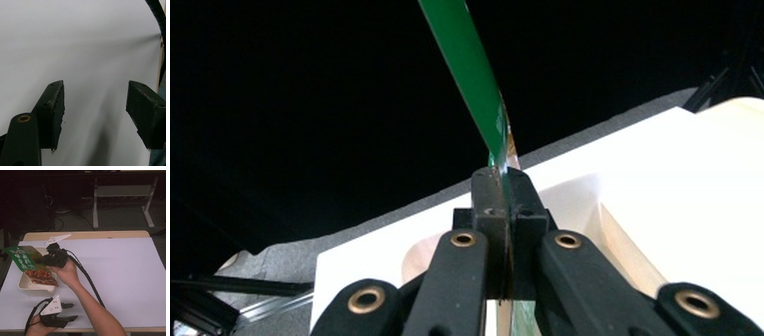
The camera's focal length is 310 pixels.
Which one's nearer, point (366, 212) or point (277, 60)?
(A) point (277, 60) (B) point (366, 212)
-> (A)
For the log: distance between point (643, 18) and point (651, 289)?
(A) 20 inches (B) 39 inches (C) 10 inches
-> (B)
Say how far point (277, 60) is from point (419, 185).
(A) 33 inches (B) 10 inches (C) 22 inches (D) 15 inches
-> (C)
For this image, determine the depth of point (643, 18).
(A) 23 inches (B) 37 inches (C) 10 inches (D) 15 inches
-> (B)
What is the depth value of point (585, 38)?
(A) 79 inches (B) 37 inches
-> (B)
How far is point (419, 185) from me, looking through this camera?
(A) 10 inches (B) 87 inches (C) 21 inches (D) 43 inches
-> (D)
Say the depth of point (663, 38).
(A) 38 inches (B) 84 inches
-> (A)
